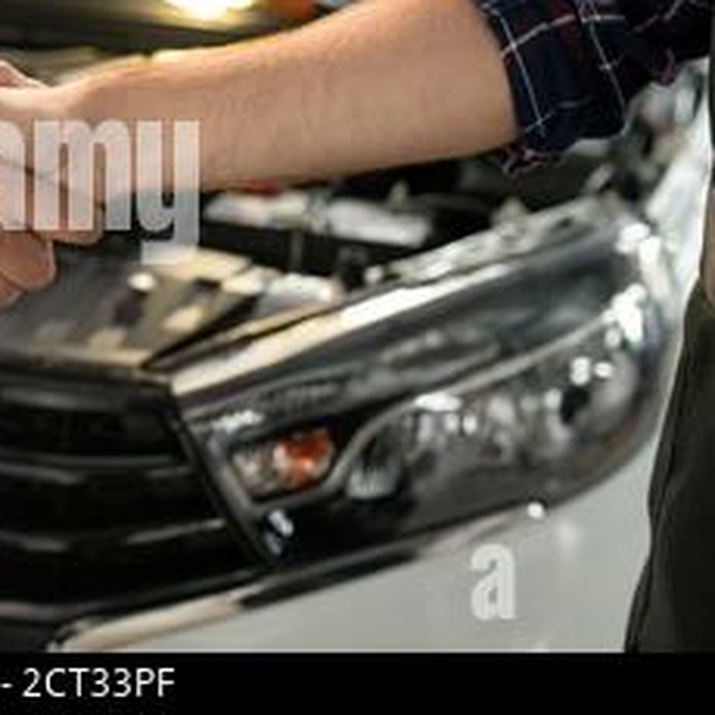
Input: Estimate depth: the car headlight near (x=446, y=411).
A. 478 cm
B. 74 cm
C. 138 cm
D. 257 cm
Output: D
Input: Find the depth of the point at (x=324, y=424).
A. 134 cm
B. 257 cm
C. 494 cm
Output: B
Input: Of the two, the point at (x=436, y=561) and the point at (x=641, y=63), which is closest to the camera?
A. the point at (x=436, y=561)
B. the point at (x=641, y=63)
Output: B
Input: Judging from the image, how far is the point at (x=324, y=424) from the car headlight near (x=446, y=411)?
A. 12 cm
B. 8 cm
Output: A
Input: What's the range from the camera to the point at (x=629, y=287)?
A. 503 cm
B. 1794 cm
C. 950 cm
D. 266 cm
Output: D
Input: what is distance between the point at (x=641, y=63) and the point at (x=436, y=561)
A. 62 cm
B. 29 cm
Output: A
